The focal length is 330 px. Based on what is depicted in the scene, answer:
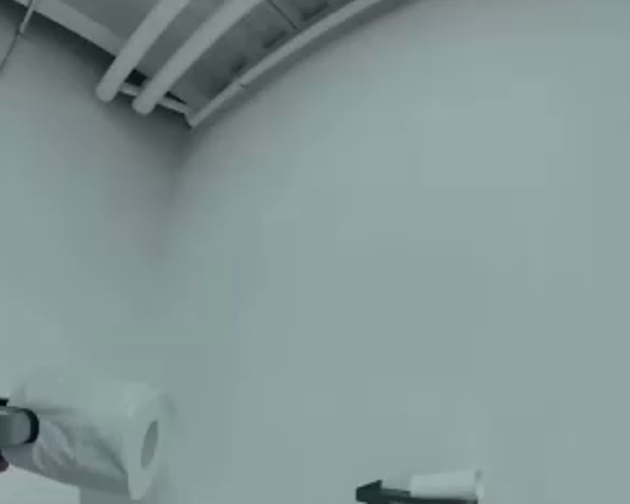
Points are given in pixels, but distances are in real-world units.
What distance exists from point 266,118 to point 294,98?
128 millimetres

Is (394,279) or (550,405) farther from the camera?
(394,279)

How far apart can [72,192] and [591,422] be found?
1657 mm

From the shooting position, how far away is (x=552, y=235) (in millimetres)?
509

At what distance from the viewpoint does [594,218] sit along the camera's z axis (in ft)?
1.575

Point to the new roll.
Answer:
(101, 439)

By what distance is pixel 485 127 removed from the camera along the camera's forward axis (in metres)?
0.674

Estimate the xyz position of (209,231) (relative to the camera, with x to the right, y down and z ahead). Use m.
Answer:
(-0.365, -0.081, 1.149)

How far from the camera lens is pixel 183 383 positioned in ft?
3.014

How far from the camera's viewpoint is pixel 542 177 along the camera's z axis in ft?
1.843

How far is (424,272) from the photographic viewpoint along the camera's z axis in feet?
2.026

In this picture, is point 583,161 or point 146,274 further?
point 146,274

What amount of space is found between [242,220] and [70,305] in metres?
0.689

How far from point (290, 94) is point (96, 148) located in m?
0.842

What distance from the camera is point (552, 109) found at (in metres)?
0.602

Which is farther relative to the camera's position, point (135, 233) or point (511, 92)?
point (135, 233)

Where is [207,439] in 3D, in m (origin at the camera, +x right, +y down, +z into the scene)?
(-0.299, 0.496, 0.763)

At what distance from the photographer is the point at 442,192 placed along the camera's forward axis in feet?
2.197
